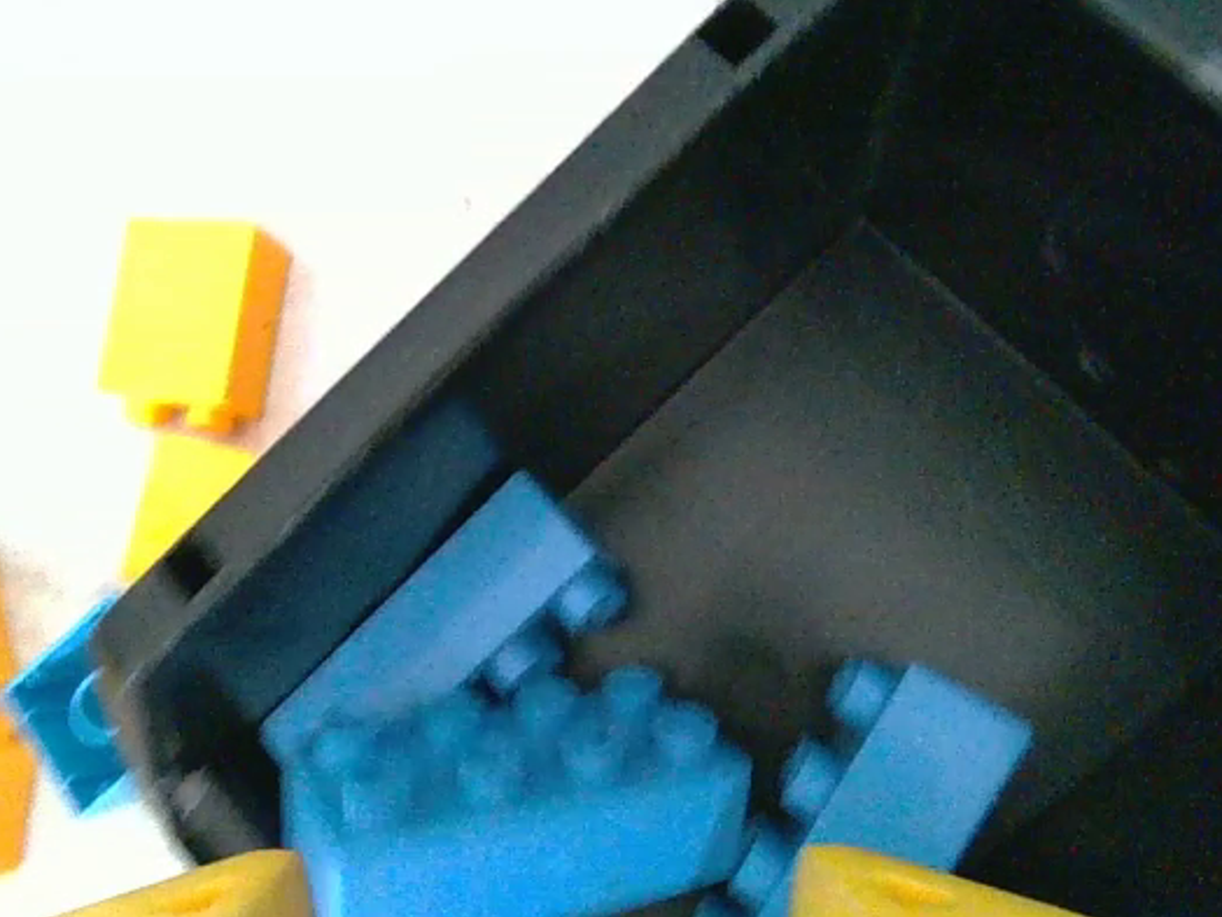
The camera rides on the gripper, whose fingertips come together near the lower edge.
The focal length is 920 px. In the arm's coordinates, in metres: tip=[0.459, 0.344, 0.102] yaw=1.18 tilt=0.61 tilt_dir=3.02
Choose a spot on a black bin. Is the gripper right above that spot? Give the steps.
Black bin: pixel (1013, 295)
Going straight down, the gripper lands at: (600, 829)
Error right in the picture ≈ 0.068 m
Error up in the picture ≈ 0.084 m
Picture right, in the arm's axes = (cos(yaw), sin(yaw)) = (cos(1.18), sin(1.18)) = (0.381, 0.925)
Picture up, in the arm's axes = (-sin(yaw), cos(yaw)) = (-0.925, 0.381)
Move = error right × picture right + error up × picture up = 0.068 × (0.381, 0.925) + 0.084 × (-0.925, 0.381) = (-0.052, 0.095) m
Goal = tip + move = (0.459, 0.344) + (-0.052, 0.095) = (0.407, 0.439) m
Distance to move = √((-0.052)² + 0.095²) = 0.108 m
Lined up (within 0.02 m)? 0.108 ≥ 0.02, so no
